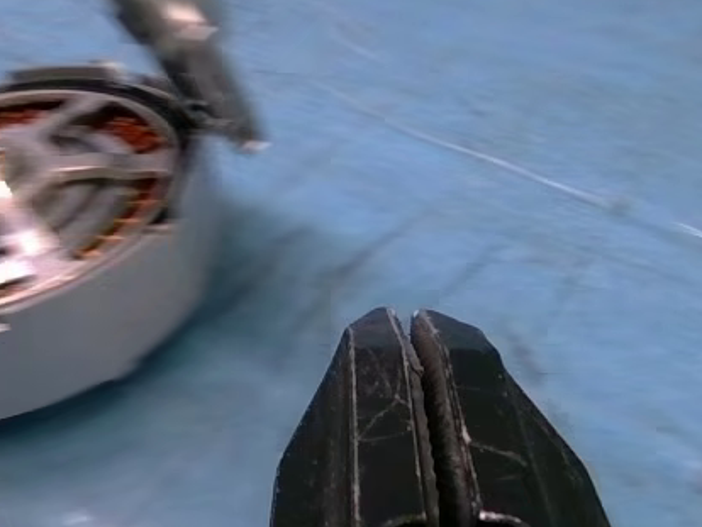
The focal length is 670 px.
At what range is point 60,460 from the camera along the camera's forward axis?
0.404 feet

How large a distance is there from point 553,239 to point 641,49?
0.11 m

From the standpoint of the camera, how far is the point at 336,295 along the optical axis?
0.15 meters

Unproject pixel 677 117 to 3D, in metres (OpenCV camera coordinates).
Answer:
(0.095, -0.042, 0.199)

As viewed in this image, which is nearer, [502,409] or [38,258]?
[502,409]

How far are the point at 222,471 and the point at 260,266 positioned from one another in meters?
0.05

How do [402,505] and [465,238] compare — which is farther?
[465,238]

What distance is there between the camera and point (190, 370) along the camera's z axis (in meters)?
0.14

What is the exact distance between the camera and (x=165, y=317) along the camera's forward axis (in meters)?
0.13

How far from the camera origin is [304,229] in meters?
0.17

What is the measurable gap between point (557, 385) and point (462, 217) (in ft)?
0.17

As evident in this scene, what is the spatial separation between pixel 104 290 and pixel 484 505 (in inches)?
3.27

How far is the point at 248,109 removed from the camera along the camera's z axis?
12.7 cm

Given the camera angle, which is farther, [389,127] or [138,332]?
[389,127]

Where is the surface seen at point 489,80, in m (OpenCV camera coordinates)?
(0.045, -0.059, 0.219)

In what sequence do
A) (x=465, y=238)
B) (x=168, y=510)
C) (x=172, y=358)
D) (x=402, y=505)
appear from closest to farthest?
(x=402, y=505)
(x=168, y=510)
(x=172, y=358)
(x=465, y=238)

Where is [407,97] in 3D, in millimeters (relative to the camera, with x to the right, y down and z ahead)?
(18, -52, 213)

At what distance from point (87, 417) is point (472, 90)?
0.15 metres

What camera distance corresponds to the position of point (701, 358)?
0.13 m

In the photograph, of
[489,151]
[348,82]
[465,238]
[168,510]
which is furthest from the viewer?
[348,82]

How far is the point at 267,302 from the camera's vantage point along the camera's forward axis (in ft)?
0.49

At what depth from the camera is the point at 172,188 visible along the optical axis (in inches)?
5.20

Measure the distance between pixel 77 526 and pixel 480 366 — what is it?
8.0cm
